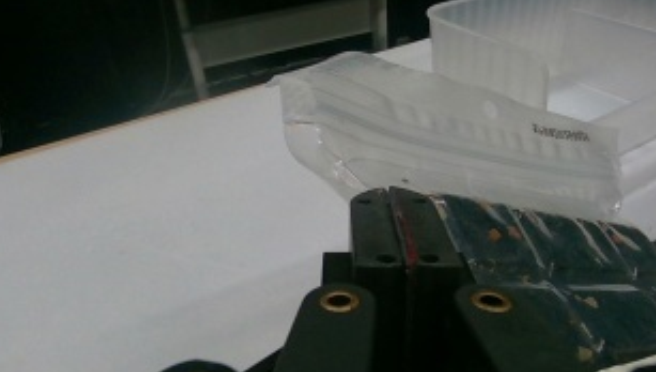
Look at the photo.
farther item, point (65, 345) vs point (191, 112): point (191, 112)
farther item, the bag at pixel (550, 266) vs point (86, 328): point (86, 328)
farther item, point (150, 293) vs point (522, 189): point (150, 293)
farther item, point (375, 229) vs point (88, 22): point (88, 22)
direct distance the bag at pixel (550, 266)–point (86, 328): 239 millimeters
